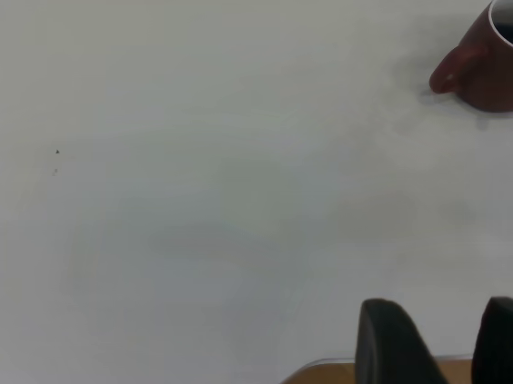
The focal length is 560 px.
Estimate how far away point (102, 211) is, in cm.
52.5
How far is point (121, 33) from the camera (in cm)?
61.8
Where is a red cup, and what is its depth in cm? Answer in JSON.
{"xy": [475, 71], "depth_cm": 53.8}
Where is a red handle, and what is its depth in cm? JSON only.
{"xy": [461, 59], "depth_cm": 52.2}
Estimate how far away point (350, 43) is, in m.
0.62
